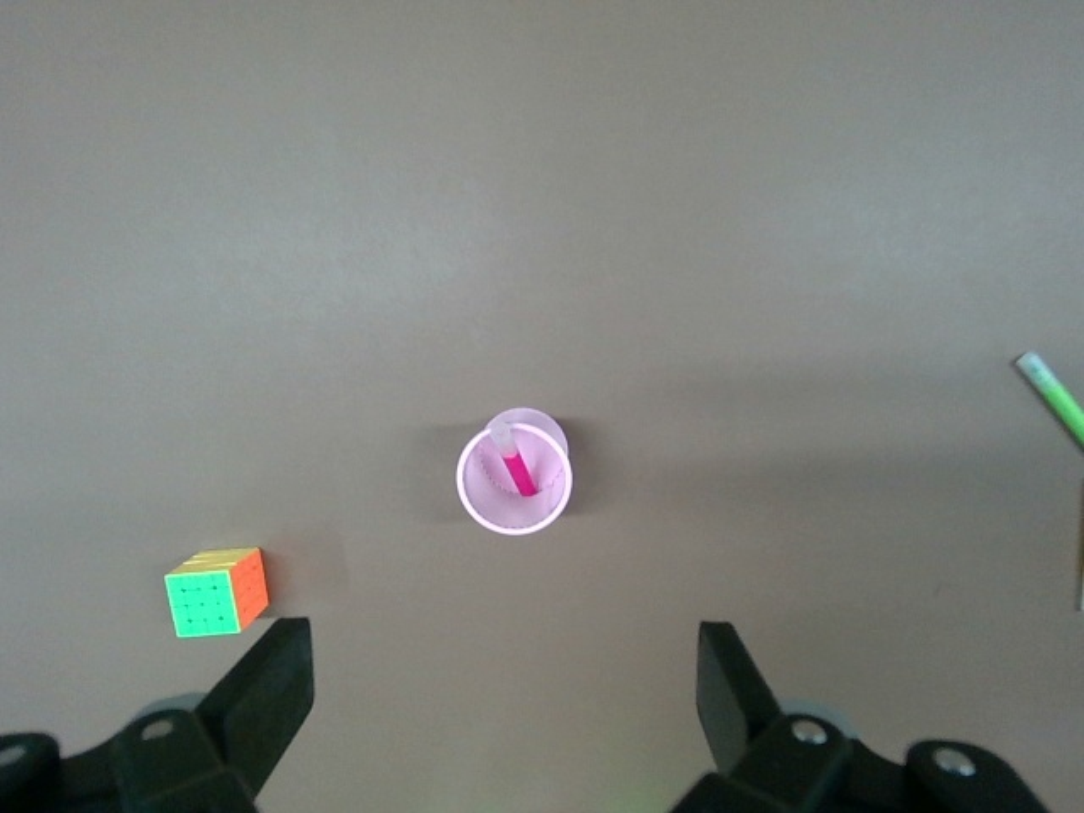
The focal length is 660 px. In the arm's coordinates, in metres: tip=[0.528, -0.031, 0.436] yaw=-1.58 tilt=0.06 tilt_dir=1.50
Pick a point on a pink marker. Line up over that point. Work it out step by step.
Pink marker: pixel (498, 431)
Where the gripper would land: (560, 455)
Error right in the image: about -0.047 m
Error up in the image: about 0.021 m
Image right, in the arm's axes = (cos(yaw), sin(yaw)) = (cos(-1.58), sin(-1.58)) = (-0.009, -1.000)
Image up, in the arm's axes = (-sin(yaw), cos(yaw)) = (1.000, -0.009)
Move = error right * image right + error up * image up = -0.047 * (-0.009, -1.000) + 0.021 * (1.000, -0.009) = (0.021, 0.047) m
Target = tip + move = (0.528, -0.031) + (0.021, 0.047) = (0.549, 0.016) m
Distance to move = sqrt(0.021^2 + 0.047^2) = 0.051 m
Lined up before the move (within 0.02 m)? 0.051 >= 0.02, so no
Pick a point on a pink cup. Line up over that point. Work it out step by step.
Pink cup: pixel (492, 498)
Where the gripper would land: (560, 455)
Error right in the image: about -0.063 m
Error up in the image: about -0.045 m
Image right, in the arm's axes = (cos(yaw), sin(yaw)) = (cos(-1.58), sin(-1.58)) = (-0.009, -1.000)
Image up, in the arm's axes = (-sin(yaw), cos(yaw)) = (1.000, -0.009)
Move = error right * image right + error up * image up = -0.063 * (-0.009, -1.000) + (-0.045) * (1.000, -0.009) = (-0.044, 0.063) m
Target = tip + move = (0.528, -0.031) + (-0.044, 0.063) = (0.484, 0.032) m
Distance to move = sqrt((-0.044)^2 + 0.063^2) = 0.077 m
Lined up before the move (within 0.02 m)? 0.077 >= 0.02, so no
